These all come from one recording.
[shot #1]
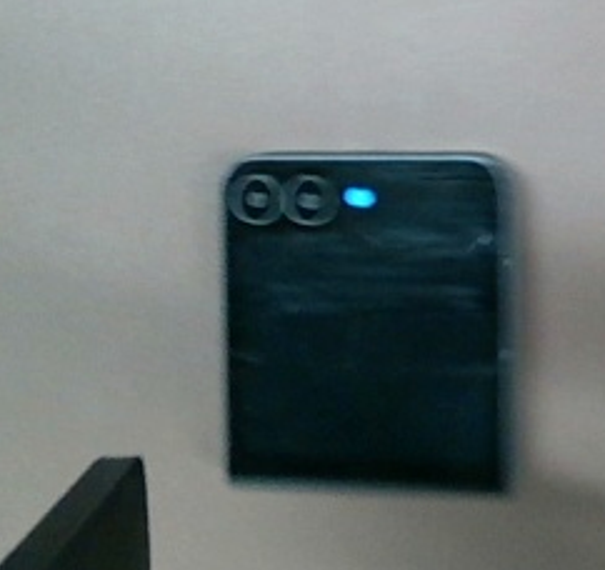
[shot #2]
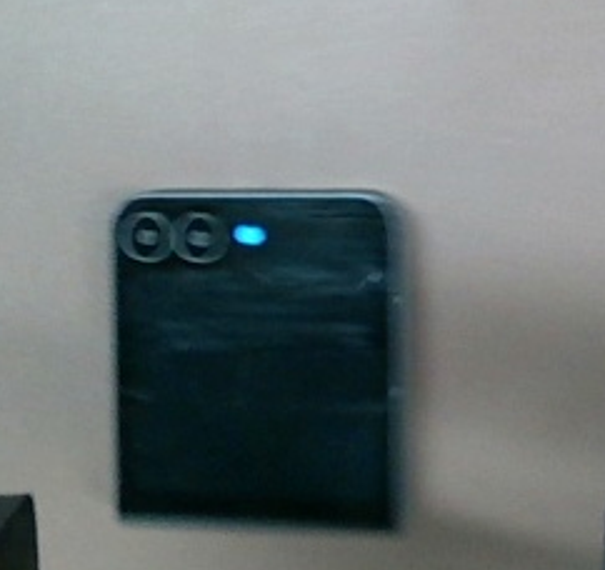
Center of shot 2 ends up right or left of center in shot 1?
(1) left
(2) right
2
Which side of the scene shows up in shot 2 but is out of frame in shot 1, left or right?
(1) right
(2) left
1
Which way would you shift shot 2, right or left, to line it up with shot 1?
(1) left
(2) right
2
